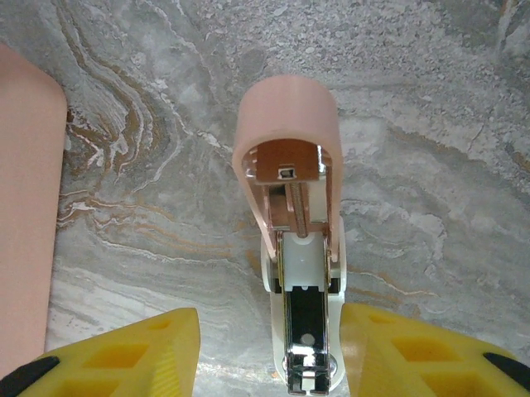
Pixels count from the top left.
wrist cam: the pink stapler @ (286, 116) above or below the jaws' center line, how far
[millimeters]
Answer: up by 60 millimeters
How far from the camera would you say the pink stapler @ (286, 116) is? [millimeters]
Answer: 59 millimeters
